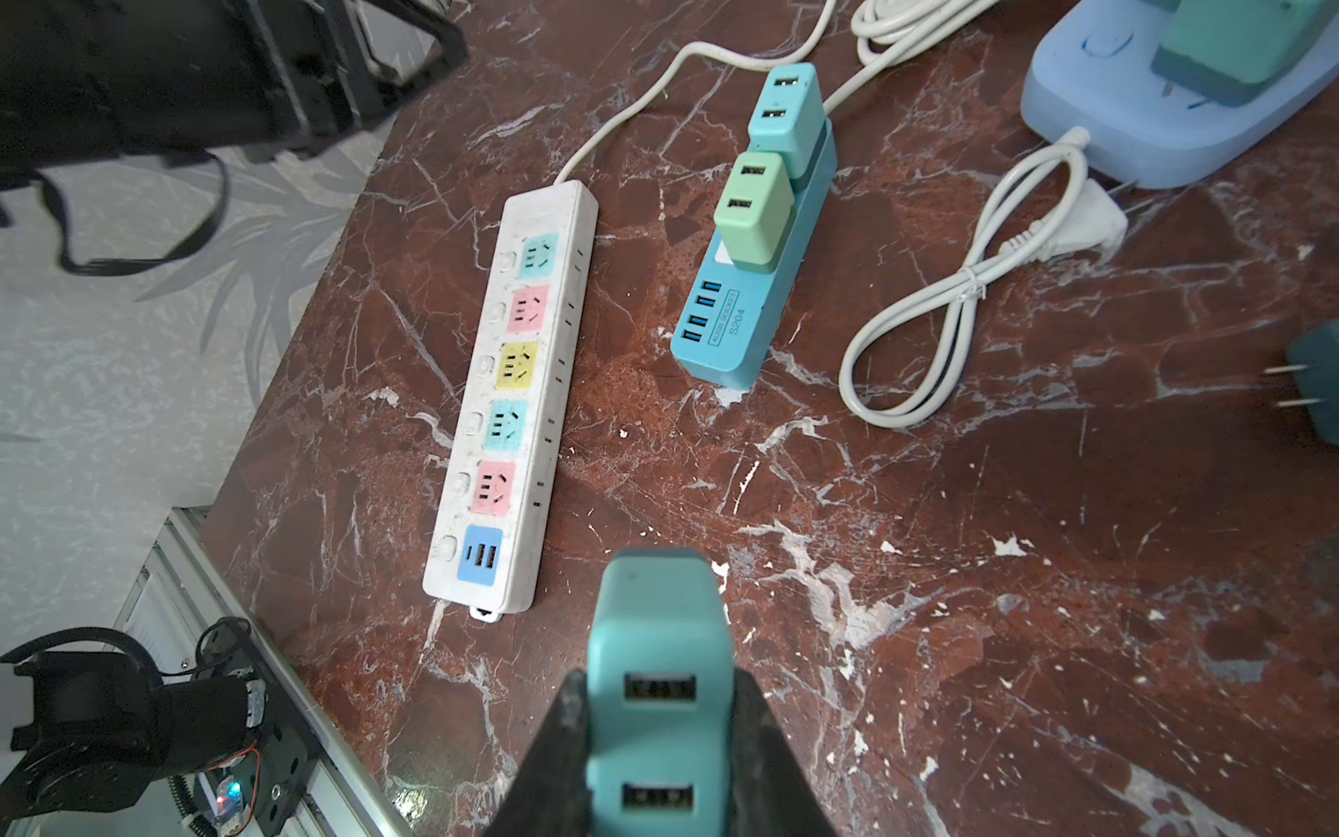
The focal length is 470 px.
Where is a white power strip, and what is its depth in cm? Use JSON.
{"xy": [481, 570], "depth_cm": 31.1}
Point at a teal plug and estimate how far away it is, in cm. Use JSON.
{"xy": [662, 649], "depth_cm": 8.2}
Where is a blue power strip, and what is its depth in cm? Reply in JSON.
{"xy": [736, 300], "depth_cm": 27.8}
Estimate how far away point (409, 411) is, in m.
0.434
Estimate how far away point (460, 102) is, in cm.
53.3
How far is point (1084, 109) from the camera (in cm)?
22.5
